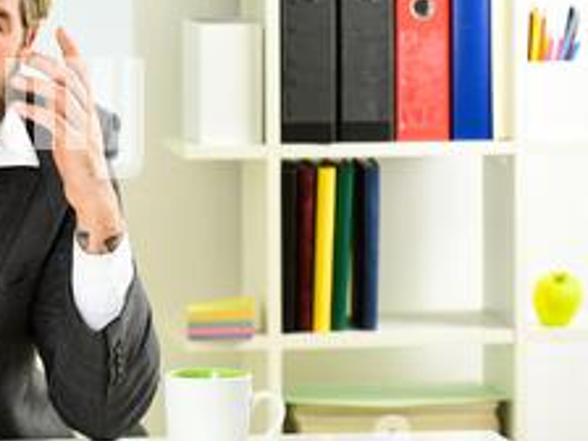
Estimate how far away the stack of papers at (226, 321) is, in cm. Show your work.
Opposite edges: (185, 320), (258, 318)
True span ≈ 12.6 cm
Span in the image = √((258 - 185)² + (320 - 318)²) = 73 px
Focal length ≈ 2030 px
Depth = focal length × true span / span in the image = 2030 × 12.6 / 73 = 350.4 cm
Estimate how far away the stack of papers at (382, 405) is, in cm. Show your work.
Opposite edges: (287, 408), (507, 409)
True span ≈ 39.3 cm
Span in the image = √((507 - 287)² + (409 - 408)²) = 220 px
Depth = focal length × true span / span in the image = 2030 × 39.3 / 220 = 362.6 cm
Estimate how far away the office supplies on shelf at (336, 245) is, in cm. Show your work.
Opposite edges: (329, 160), (329, 331)
True span ≈ 30.1 cm
Span in the image = 331 - 160 = 171 px
Depth = focal length × true span / span in the image = 2030 × 30.1 / 171 = 357.3 cm
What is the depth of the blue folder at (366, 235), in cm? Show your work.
Opposite edges: (368, 159), (364, 329)
True span ≈ 30.1 cm
Span in the image = √((368 - 364)² + (329 - 159)²) = 170 px
Depth = focal length × true span / span in the image = 2030 × 30.1 / 170 = 359.4 cm
